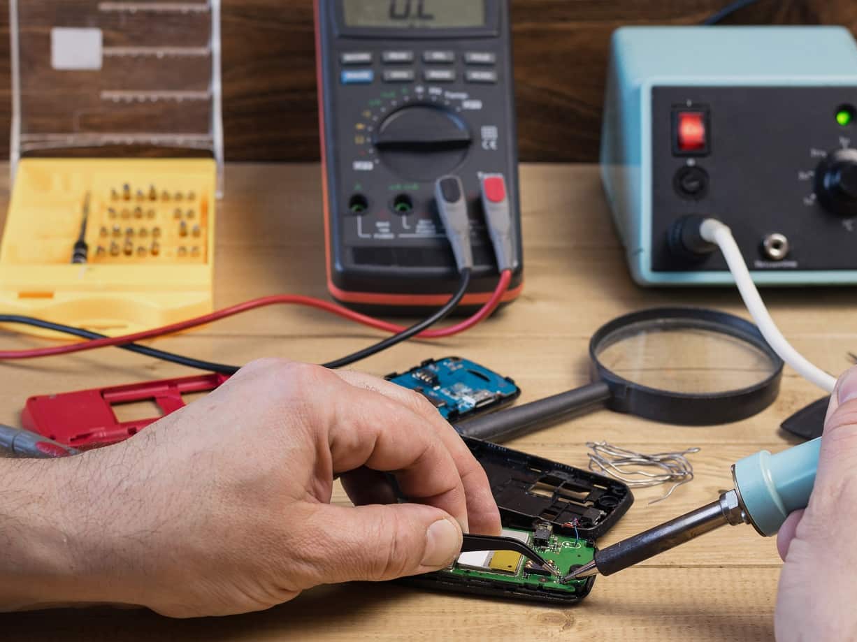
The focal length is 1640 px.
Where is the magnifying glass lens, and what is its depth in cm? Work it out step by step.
Position in the image: (685, 357)
Edges: (597, 348), (777, 367)
Size in pixels = √((777 - 597)² + (367 - 348)²) = 181 px
Physical size ≈ 7.8 cm
Depth = focal length · physical size / size in pixels = 1640 · 7.8 / 181 = 70.7 cm
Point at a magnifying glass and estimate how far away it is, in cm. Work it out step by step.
Position in the image: (660, 374)
Edges: (455, 427), (773, 351)
Size in pixels = √((773 - 455)² + (427 - 351)²) = 327 px
Physical size ≈ 13.7 cm
Depth = focal length · physical size / size in pixels = 1640 · 13.7 / 327 = 68.7 cm
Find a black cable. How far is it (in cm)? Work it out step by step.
Position in the image: (408, 330)
Edges: (325, 367), (469, 286)
Size in pixels = √((469 - 325)² + (367 - 286)²) = 165 px
Physical size ≈ 7.1 cm
Depth = focal length · physical size / size in pixels = 1640 · 7.1 / 165 = 70.6 cm
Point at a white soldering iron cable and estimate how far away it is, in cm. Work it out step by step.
Position in the image: (758, 305)
Edges: (704, 221), (827, 391)
Size in pixels = √((827 - 704)² + (391 - 221)²) = 210 px
Physical size ≈ 9.0 cm
Depth = focal length · physical size / size in pixels = 1640 · 9.0 / 210 = 70.3 cm
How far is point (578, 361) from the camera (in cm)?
70.5
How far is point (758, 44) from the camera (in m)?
0.808
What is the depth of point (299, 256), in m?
0.786
